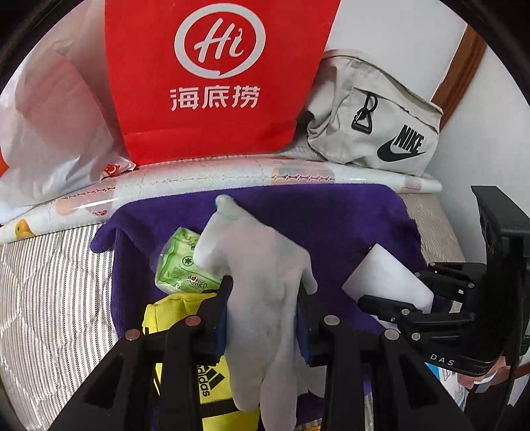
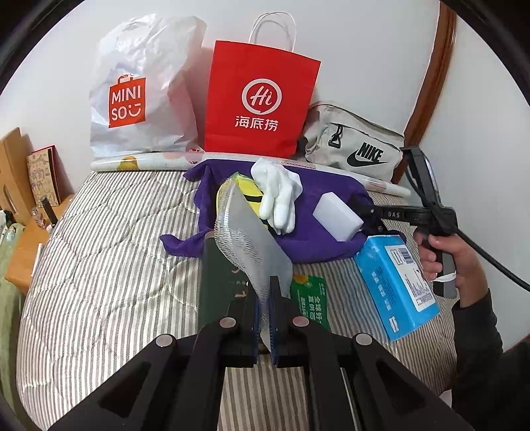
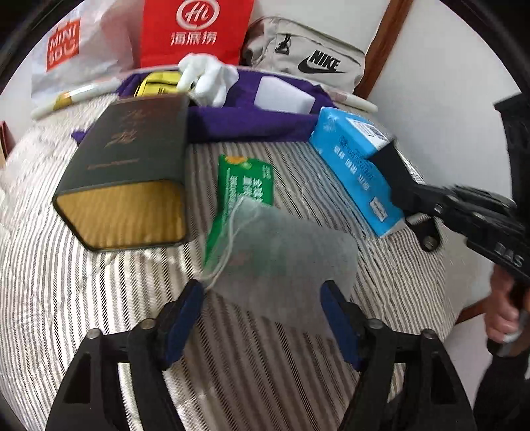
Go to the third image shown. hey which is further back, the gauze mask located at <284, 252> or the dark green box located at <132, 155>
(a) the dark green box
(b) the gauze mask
b
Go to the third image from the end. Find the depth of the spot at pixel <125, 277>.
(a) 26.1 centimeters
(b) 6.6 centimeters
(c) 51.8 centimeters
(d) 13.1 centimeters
d
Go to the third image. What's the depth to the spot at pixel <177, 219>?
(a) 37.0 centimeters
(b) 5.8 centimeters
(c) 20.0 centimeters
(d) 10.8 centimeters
d
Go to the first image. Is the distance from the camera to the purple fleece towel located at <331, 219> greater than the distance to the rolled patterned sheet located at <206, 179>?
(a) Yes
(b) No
a
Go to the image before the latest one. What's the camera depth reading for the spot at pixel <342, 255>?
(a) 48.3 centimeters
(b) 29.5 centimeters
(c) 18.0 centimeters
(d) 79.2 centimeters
b
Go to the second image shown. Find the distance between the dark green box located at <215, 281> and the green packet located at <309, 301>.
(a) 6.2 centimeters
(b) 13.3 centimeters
b
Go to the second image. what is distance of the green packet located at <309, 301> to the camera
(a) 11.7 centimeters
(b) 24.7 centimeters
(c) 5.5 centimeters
b
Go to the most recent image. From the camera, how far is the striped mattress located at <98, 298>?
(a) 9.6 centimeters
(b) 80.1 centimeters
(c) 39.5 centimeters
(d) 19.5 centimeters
a
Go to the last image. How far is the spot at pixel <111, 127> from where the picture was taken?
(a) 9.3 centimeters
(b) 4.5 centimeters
a
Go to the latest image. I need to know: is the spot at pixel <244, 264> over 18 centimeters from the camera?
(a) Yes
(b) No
b
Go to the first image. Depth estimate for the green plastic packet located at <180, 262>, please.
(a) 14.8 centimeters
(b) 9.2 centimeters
a
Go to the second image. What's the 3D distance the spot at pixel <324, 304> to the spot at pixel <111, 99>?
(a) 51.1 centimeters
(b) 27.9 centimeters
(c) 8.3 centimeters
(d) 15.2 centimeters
a
